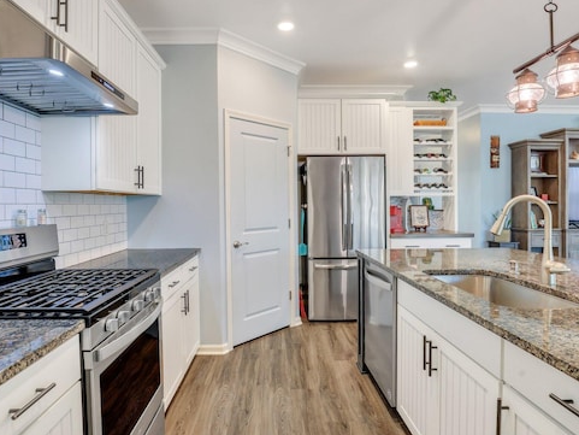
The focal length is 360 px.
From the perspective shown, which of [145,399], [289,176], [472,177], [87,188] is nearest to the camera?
[145,399]

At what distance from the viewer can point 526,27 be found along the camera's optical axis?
9.76 ft

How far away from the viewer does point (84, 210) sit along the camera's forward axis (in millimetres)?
2256

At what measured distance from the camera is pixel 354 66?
12.3ft

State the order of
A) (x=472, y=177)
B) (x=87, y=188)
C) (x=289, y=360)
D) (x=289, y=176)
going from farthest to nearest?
(x=472, y=177) → (x=289, y=176) → (x=289, y=360) → (x=87, y=188)

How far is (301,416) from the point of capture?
2120 mm

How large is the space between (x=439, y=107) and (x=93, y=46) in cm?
384

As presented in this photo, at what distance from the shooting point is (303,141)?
3925 millimetres

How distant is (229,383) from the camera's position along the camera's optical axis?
247 cm

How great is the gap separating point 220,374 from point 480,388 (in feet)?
6.16

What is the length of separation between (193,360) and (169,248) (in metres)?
0.90

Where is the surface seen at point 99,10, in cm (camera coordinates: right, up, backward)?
(-100, 109, -182)

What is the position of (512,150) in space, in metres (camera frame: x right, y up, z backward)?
(3.21, 0.98, -5.36)

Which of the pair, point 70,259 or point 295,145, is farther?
point 295,145

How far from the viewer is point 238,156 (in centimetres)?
306

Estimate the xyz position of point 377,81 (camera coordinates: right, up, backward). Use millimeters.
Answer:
(1020, 1593, -4229)

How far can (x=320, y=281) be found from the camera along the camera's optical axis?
3.80 meters

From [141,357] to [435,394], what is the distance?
4.16ft

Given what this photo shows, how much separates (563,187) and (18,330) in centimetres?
606

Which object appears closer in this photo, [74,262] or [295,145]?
[74,262]

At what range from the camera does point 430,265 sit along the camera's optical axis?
6.94 ft

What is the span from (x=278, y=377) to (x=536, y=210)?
15.1ft

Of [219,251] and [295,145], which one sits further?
[295,145]
